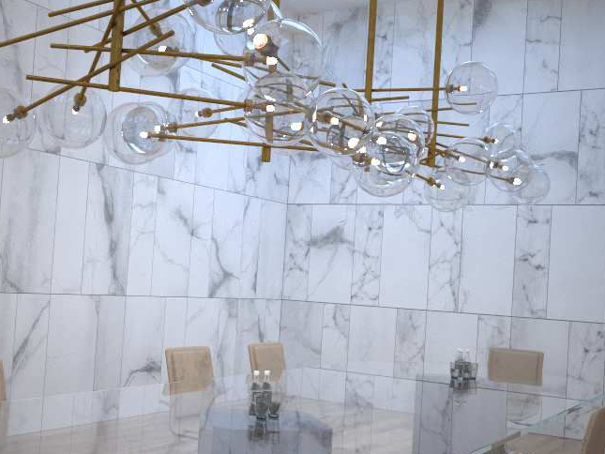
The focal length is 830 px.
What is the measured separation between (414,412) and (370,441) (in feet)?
3.18

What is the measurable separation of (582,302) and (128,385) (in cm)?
485

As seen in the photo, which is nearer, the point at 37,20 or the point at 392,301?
the point at 37,20

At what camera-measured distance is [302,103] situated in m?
3.14

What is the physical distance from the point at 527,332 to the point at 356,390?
15.0 ft

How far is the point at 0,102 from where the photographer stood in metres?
3.23

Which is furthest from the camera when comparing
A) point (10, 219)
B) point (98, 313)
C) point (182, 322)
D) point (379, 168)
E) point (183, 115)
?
point (182, 322)

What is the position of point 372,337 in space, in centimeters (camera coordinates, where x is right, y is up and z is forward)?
(86, -134, 1013)

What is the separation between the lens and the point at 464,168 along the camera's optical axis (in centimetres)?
478

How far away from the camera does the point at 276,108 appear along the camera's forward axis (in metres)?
3.11

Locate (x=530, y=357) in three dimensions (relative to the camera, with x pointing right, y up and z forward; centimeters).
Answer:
(207, -119, 760)

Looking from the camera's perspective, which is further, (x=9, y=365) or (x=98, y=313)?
(x=98, y=313)

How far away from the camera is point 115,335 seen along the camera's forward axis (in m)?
8.11

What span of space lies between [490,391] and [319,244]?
521 cm

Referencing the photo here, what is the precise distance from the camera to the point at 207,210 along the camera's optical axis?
9.39 m

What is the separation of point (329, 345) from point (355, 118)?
7362 millimetres

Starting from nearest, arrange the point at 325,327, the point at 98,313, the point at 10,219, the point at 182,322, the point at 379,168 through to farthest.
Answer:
the point at 379,168 → the point at 10,219 → the point at 98,313 → the point at 182,322 → the point at 325,327

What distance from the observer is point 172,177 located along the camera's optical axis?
884 centimetres

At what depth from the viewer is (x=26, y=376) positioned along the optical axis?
7.14 meters

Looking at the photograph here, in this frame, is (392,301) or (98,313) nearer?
(98,313)

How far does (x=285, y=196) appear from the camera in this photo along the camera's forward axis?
10858 millimetres

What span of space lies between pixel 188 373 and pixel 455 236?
16.2 feet

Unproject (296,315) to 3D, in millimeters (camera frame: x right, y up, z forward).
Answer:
(-74, -1143, 10689)
